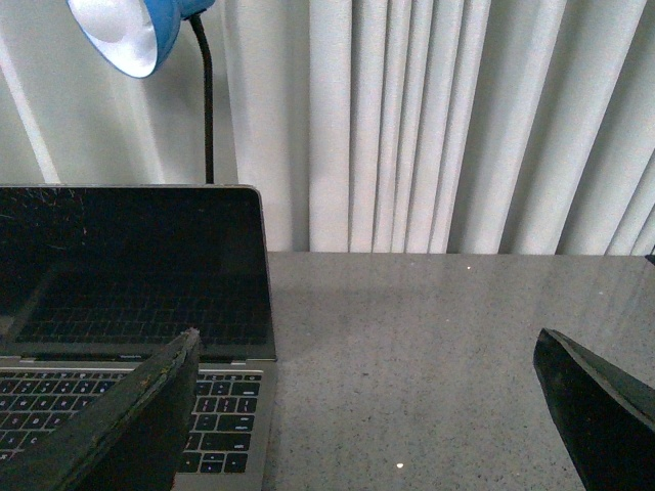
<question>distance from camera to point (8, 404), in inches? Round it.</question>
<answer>approximately 15 in</answer>
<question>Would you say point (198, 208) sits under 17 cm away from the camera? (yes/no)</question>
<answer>no</answer>
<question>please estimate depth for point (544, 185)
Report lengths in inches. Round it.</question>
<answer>approximately 23 in</answer>
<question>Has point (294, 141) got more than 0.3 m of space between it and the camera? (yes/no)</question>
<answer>yes</answer>
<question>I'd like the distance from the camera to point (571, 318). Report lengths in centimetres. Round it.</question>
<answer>approximately 50 cm</answer>
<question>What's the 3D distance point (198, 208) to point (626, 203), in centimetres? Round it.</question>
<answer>approximately 59 cm</answer>
